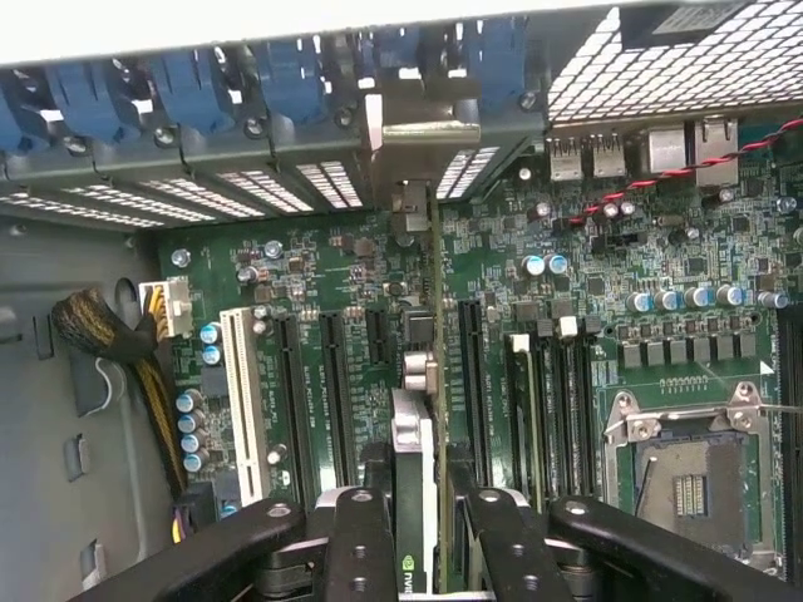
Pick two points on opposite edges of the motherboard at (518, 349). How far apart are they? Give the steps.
Real size: about 26.5 cm
Edges: (194, 331), (778, 364)
Size in the image = sqrt((778 - 194)^2 + (364 - 331)^2) = 585 px
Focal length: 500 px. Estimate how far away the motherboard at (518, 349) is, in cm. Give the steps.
Depth = focal length * real size / size in the image = 500 * 26.5 / 585 = 22.6 cm
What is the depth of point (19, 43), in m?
0.068
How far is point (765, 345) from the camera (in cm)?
22.2
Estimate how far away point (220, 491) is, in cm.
22.2
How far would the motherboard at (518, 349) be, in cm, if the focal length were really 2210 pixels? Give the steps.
Depth = focal length * real size / size in the image = 2210 * 26.5 / 585 = 100.1 cm
